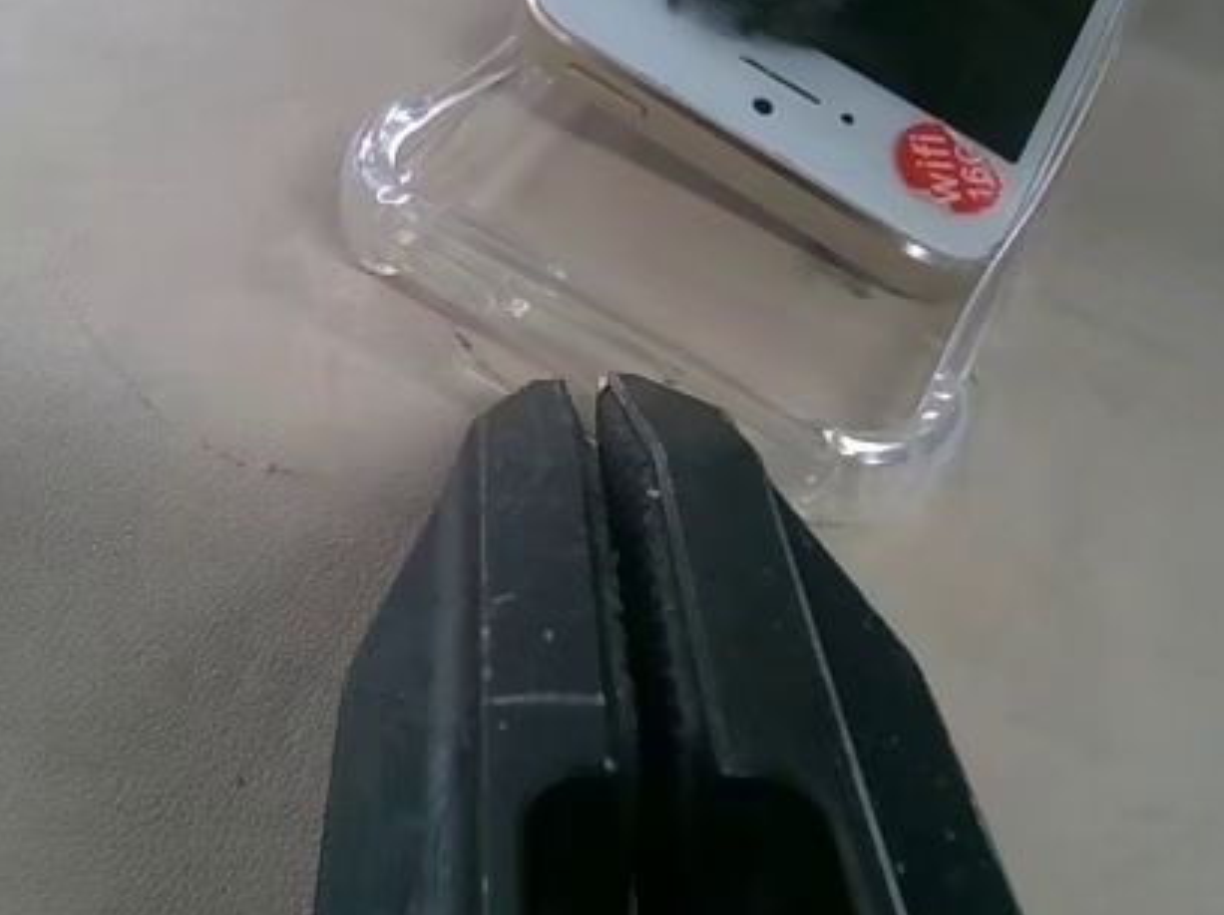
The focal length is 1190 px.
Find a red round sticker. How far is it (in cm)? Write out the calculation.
Location: (938, 162)
Opposite edges: (900, 138), (991, 204)
Apparent size = √((991 − 900)² + (204 − 138)²) = 112 px
Actual size ≈ 1.0 cm
Distance from the camera = focal length × actual size ÷ apparent size = 1190 × 1.0 ÷ 112 = 10.6 cm
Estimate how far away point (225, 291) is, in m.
0.108
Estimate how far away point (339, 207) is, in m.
0.114
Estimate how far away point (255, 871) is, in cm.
8.2
